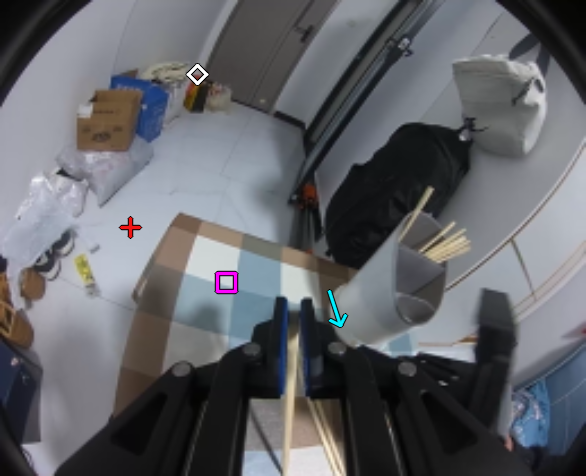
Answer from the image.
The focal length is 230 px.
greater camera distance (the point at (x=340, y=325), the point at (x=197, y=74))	point at (x=197, y=74)
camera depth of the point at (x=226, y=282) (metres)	0.268
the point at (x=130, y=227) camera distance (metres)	0.661
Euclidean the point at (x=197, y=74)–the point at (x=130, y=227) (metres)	1.976
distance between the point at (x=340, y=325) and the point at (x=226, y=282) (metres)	0.158
